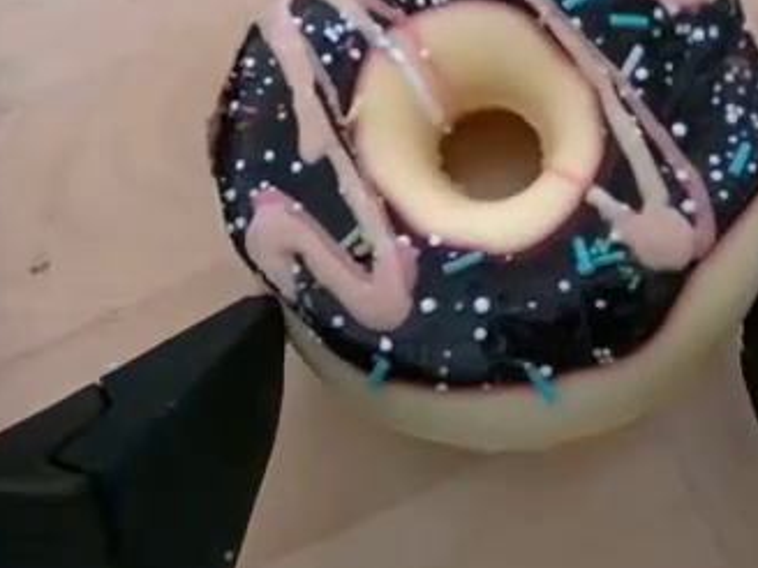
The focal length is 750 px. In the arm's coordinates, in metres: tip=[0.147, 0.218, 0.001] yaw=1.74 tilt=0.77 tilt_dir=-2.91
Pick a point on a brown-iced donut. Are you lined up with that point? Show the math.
Brown-iced donut: pixel (502, 169)
Going straight down, the gripper lands at: (507, 307)
Gap right in the picture ≈ 0.000 m
Gap up in the picture ≈ 0.015 m
Picture right, in the arm's axes = (cos(yaw), sin(yaw)) = (cos(1.74), sin(1.74)) = (-0.168, 0.986)
Picture up, in the arm's axes = (-sin(yaw), cos(yaw)) = (-0.986, -0.168)
Move = gap right × picture right + gap up × picture up = 0.000 × (-0.168, 0.986) + 0.015 × (-0.986, -0.168) = (-0.015, -0.003) m
Target = tip + move = (0.147, 0.218) + (-0.015, -0.003) = (0.132, 0.215) m
Distance to move = √((-0.015)² + (-0.003)²) = 0.015 m
Lined up (within 0.02 m)? 0.015 < 0.02, so yes
